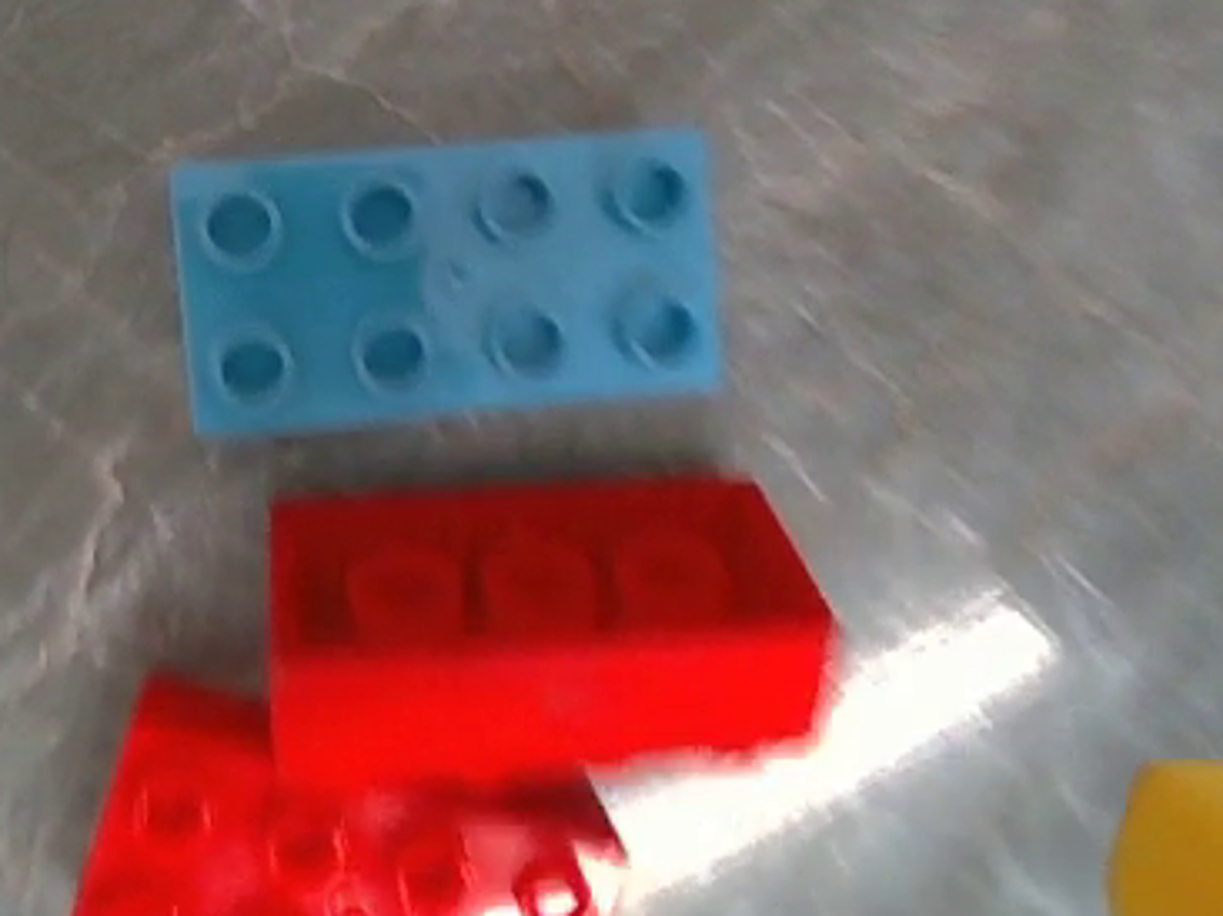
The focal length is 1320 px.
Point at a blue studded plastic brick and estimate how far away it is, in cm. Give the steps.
Location: (392, 282)
Opposite edges: (187, 303), (713, 259)
Apparent size = sqrt((713 - 187)^2 + (303 - 259)^2) = 528 px
True size ≈ 6.2 cm
Depth = focal length * true size / apparent size = 1320 * 6.2 / 528 = 15.5 cm
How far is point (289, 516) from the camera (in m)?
0.164
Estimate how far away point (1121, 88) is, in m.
0.185
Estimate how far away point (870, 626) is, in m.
0.186
